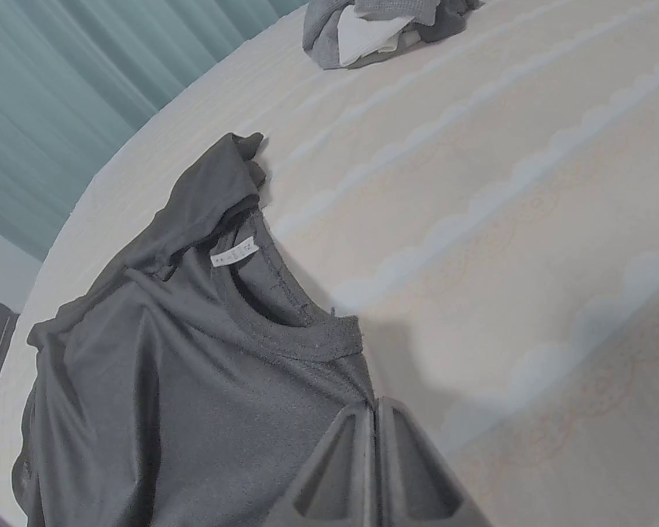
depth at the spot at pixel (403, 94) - 8 inches
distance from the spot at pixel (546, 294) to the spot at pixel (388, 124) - 6 inches
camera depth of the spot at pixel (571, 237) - 4 inches
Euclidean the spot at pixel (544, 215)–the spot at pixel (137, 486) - 10 inches
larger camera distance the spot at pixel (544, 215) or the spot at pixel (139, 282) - The spot at pixel (139, 282)
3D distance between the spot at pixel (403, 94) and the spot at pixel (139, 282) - 11 inches
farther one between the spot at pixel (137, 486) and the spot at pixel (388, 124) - The spot at pixel (388, 124)
